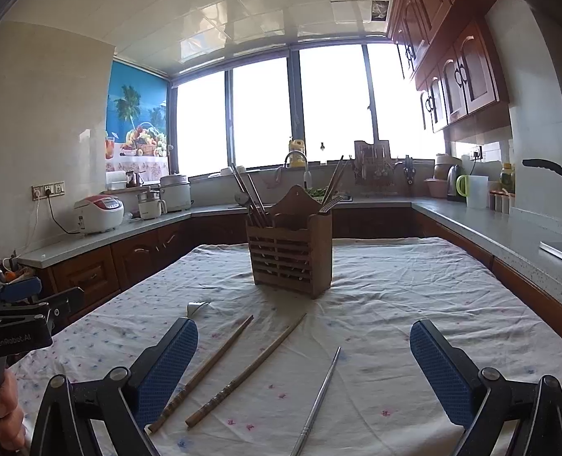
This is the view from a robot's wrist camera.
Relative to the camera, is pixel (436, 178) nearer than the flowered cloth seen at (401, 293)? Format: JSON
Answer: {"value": false}
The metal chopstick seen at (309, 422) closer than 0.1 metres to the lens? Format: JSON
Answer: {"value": false}
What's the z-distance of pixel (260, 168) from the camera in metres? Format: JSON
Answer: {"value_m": 2.27}
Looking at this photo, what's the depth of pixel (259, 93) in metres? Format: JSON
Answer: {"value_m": 2.19}
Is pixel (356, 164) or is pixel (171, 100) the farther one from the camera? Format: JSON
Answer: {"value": "pixel (171, 100)"}
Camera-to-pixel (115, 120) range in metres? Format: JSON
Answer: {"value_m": 1.67}
